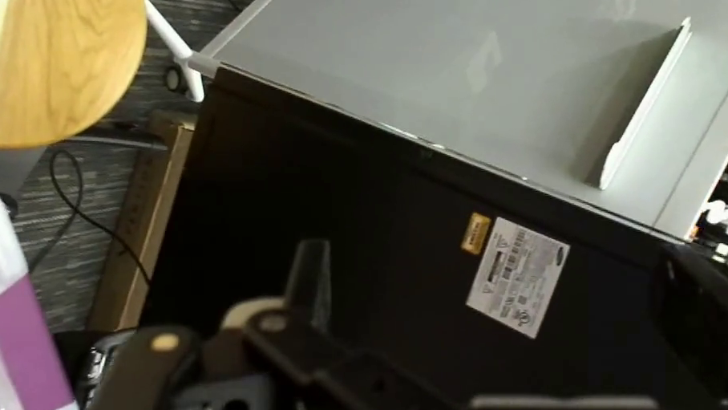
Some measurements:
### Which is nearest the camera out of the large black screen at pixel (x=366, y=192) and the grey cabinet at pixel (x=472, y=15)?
The closer one is the large black screen.

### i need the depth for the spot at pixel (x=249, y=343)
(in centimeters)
The spot at pixel (x=249, y=343) sits about 11cm away.

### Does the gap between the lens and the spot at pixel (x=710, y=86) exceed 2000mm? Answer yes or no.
No

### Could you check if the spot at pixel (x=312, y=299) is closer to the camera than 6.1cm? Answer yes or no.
No

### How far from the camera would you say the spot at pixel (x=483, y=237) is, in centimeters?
The spot at pixel (x=483, y=237) sits about 56cm away.

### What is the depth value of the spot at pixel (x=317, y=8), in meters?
About 1.39m from the camera.

